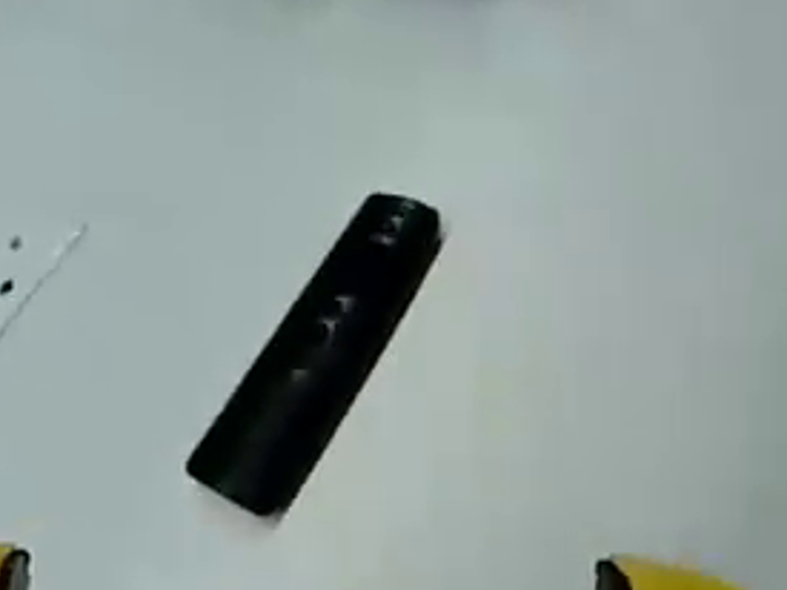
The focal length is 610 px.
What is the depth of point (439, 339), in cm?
24.3
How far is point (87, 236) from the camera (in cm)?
33.0
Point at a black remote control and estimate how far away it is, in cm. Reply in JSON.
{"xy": [319, 353], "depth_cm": 23.7}
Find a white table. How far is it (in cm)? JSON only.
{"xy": [719, 239], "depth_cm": 23.9}
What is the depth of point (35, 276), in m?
0.319
